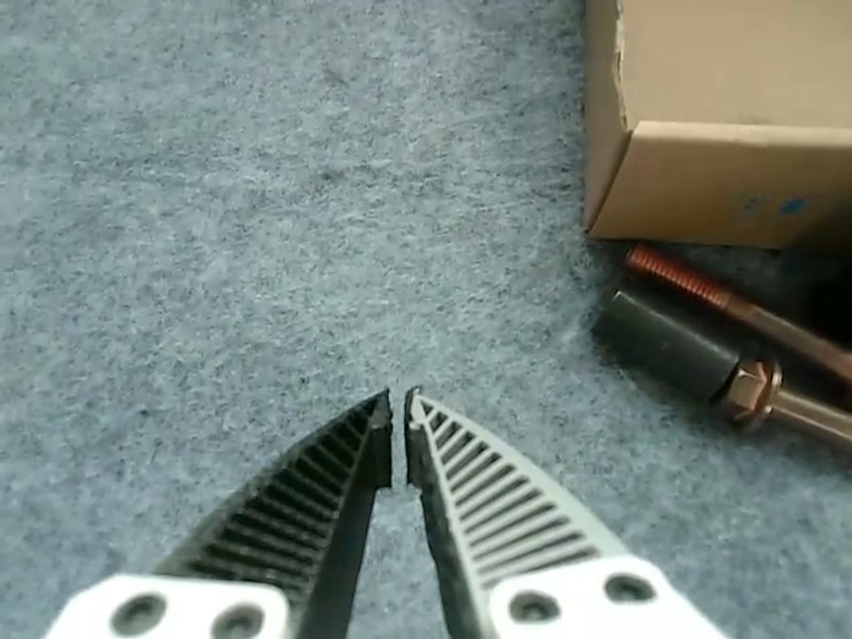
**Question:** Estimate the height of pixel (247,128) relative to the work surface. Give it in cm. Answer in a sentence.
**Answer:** It's 0.0 cm up.

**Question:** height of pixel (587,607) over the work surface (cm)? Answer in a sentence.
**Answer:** Its height is 8.3 cm.

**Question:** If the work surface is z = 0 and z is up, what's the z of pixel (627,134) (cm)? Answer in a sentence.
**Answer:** Its height is 5.0 cm.

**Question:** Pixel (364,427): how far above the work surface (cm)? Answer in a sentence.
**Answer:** It's 4.5 cm up.

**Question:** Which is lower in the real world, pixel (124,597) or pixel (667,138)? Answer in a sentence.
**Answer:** Pixel (667,138) is lower.

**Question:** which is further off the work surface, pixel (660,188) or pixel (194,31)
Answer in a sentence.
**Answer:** It's pixel (660,188).

